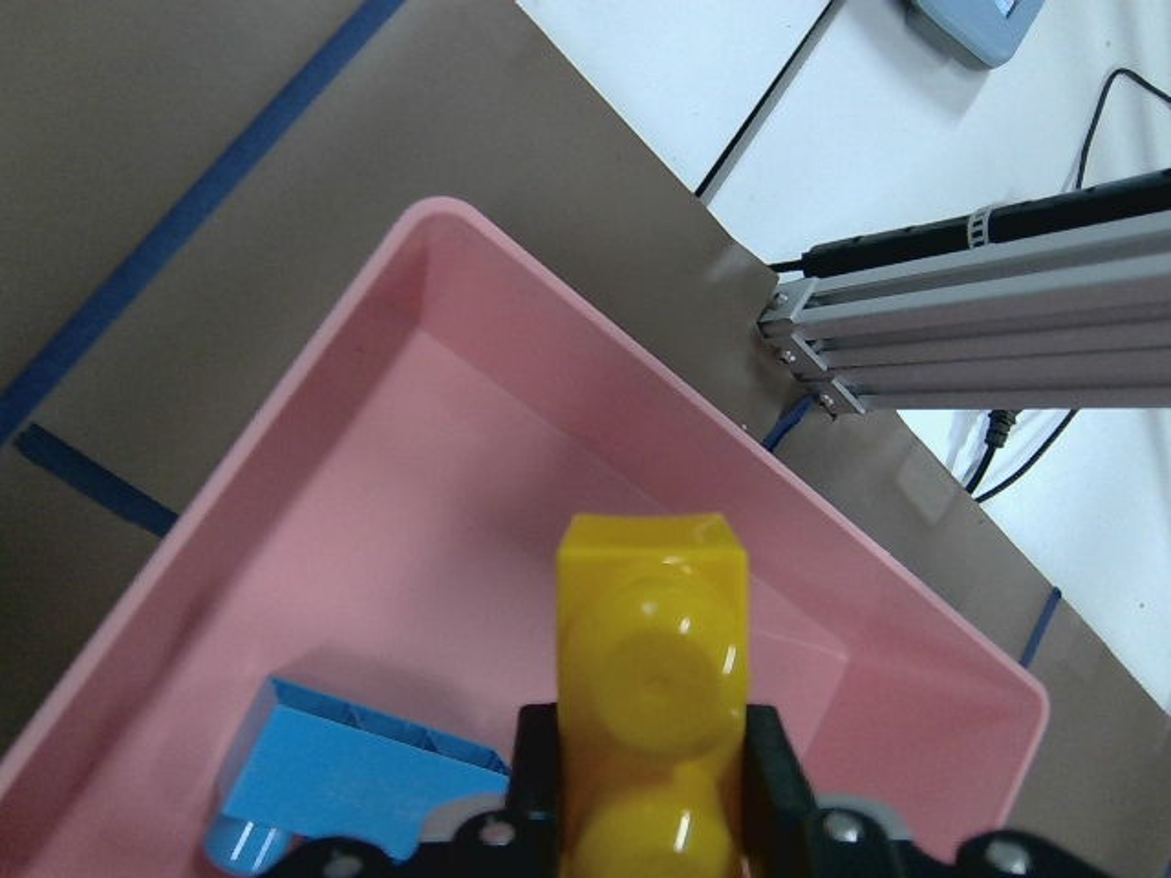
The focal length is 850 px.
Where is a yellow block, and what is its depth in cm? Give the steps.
Pixel: (652, 589)
Edges: (558, 695), (745, 695)
Size in the image = 745 − 558 = 187 px
True size ≈ 3.0 cm
Distance = focal length × true size ÷ size in the image = 850 × 3.0 ÷ 187 = 13.6 cm
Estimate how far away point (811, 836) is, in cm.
11.9
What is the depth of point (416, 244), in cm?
23.6
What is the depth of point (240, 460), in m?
0.200
